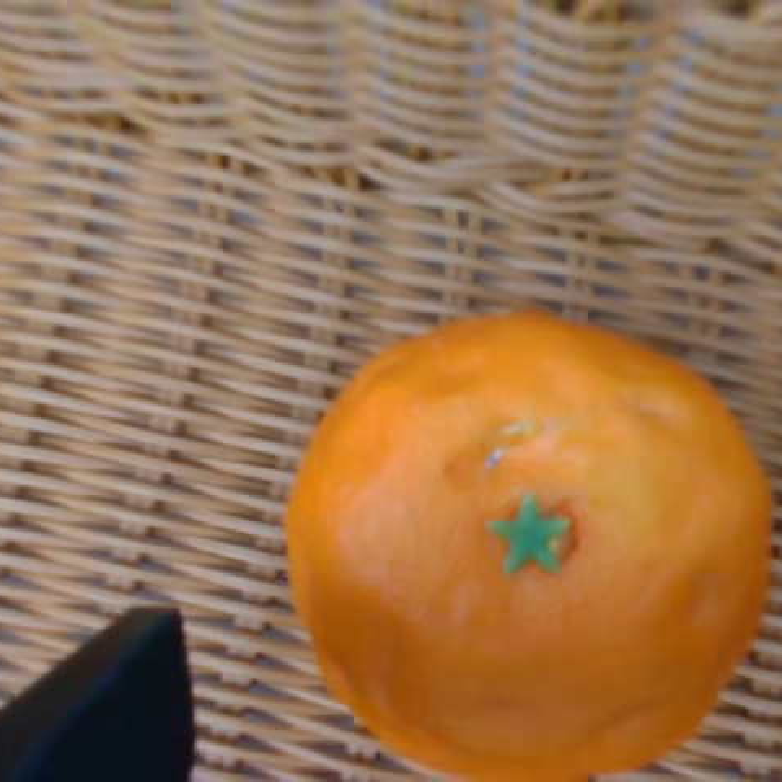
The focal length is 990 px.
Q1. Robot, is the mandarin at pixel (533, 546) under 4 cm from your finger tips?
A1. yes

